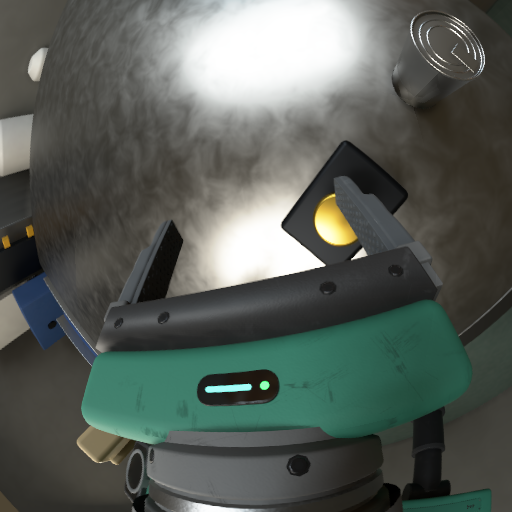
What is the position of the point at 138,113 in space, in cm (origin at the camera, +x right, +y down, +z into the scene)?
(-23.8, -28.8, 36.0)

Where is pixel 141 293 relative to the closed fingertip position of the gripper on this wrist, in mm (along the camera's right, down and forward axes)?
(-54, 49, -48)

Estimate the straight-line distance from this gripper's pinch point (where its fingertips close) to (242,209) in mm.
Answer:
213

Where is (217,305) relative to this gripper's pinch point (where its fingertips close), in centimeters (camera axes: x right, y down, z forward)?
(-0.9, 4.5, -8.4)

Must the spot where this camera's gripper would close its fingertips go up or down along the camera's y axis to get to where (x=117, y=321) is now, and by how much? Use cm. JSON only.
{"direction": "down", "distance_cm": 5.4}

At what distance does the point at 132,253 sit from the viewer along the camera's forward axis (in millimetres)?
530

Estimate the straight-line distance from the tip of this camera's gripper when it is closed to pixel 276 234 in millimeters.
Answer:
204

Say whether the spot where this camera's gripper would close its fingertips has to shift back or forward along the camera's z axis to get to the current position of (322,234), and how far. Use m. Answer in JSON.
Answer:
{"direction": "forward", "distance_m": 0.075}

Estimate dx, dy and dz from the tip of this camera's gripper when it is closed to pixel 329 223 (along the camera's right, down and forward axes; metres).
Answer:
(0.074, -0.001, 0.068)

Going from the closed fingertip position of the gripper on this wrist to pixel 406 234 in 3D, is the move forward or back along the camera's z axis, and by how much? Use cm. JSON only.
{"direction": "back", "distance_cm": 6.8}

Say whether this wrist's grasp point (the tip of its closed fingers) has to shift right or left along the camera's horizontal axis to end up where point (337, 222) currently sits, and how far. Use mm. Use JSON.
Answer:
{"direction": "right", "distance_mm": 82}

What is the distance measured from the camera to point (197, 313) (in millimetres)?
65

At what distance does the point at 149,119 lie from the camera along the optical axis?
1.169ft

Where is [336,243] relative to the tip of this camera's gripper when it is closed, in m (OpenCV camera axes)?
(0.083, 0.018, 0.072)

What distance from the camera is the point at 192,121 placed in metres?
0.33

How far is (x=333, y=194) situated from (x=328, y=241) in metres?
0.05

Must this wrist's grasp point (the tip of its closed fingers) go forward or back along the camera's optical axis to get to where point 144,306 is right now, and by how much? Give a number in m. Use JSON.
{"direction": "back", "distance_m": 0.077}

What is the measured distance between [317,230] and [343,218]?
30 mm

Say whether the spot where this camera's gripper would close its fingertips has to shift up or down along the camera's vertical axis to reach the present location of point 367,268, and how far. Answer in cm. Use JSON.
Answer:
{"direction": "down", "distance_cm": 3.4}

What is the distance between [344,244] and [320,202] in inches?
1.91
